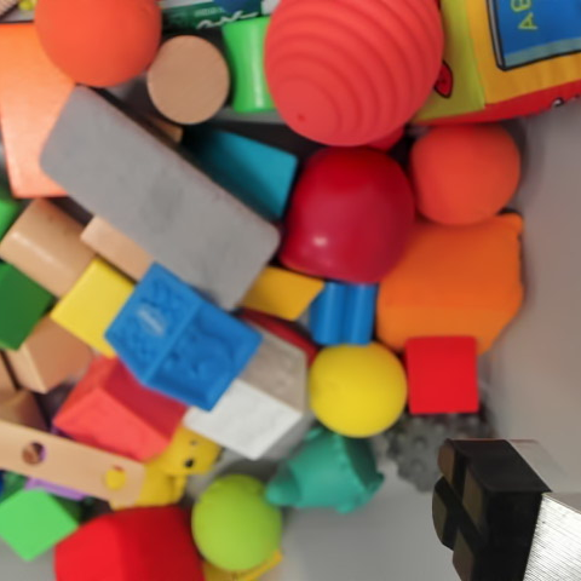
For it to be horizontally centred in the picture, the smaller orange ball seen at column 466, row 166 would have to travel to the left.
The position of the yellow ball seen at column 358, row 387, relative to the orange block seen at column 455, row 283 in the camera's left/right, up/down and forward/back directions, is 5 centimeters to the left, 6 centimeters down and 2 centimeters forward.
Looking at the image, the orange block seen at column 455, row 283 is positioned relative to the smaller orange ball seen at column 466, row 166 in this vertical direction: down.
